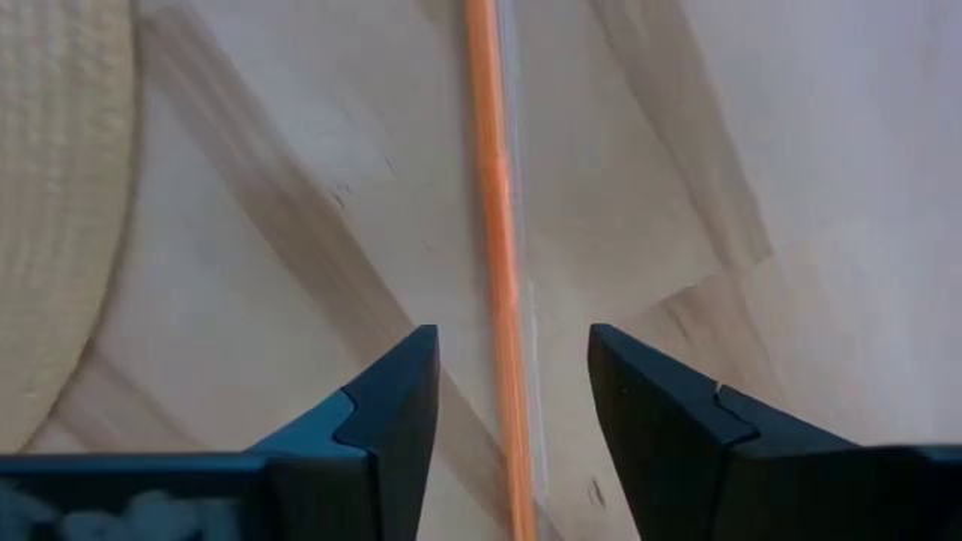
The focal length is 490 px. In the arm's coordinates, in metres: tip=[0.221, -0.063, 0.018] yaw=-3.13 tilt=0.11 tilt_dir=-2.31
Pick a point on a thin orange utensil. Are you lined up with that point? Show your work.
Thin orange utensil: pixel (495, 256)
Where the gripper would land: (506, 303)
Gap right in the picture ≈ -0.003 m
Gap up in the picture ≈ 0.014 m
Picture right, in the arm's axes = (cos(yaw), sin(yaw)) = (cos(-3.13), sin(-3.13)) = (-1.000, -0.012)
Picture up, in the arm's axes = (-sin(yaw), cos(yaw)) = (0.012, -1.000)
Move = gap right * picture right + gap up * picture up = -0.003 * (-1.000, -0.012) + 0.014 * (0.012, -1.000) = (0.003, -0.014) m
Target = tip + move = (0.221, -0.063) + (0.003, -0.014) = (0.224, -0.077) m
Distance to move = sqrt(0.003^2 + (-0.014)^2) = 0.014 m
Lined up (within 0.02 m)? 0.014 < 0.02, so yes
